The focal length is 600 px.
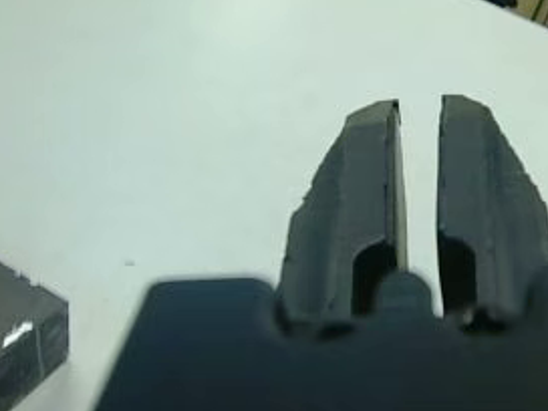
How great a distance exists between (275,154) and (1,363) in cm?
16.0

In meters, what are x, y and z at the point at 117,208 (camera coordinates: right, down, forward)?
(-0.062, 0.000, 0.270)

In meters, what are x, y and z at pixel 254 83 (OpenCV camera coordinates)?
(-0.012, -0.073, 0.366)

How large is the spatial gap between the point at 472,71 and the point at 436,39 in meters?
0.05

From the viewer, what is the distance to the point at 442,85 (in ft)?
1.34

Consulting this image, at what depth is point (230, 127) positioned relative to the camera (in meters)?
0.33

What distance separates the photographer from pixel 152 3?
1.384ft

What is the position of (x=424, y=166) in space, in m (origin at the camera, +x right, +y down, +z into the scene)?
(0.083, -0.021, 0.328)

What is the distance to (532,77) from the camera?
1.472 ft

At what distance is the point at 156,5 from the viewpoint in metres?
0.42

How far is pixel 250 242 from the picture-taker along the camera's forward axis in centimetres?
26.5

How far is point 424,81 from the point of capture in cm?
40.7

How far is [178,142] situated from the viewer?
1.017ft

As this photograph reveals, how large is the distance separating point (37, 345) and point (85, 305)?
3.3cm

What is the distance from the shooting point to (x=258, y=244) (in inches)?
10.40
